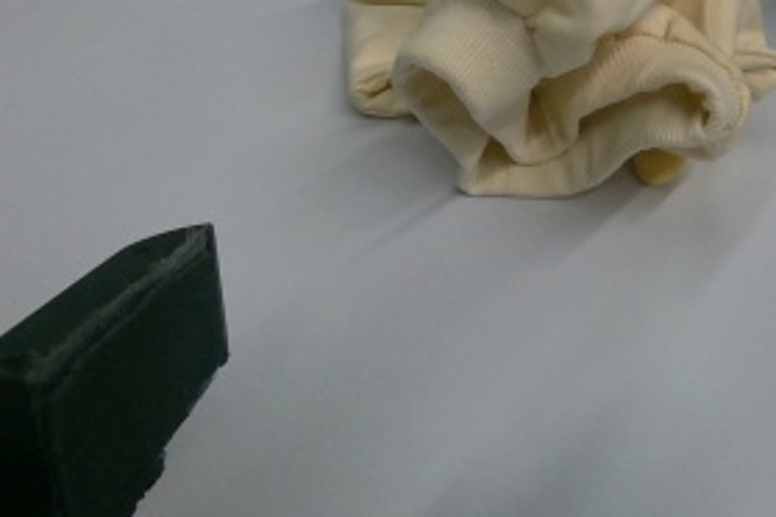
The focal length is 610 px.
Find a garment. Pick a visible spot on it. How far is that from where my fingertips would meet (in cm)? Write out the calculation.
Where the fingertips would meet: at (516, 246), depth ≈ 11.4 cm
Garment: at (571, 40), depth ≈ 16.2 cm
Ahead = object depth − fingertip depth = 16.2 − 11.4 = 4.8 cm
Right of the fingertips ≈ 1.9 cm
Down from the fingertips ≈ -5.2 cm
Straight-line distance = √(ahead² + right² + down²) = √(4.8² + 1.9² + (-5.2)²) = 7.3 cm
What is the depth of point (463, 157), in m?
0.209
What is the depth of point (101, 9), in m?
0.297
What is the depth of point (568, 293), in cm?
20.2
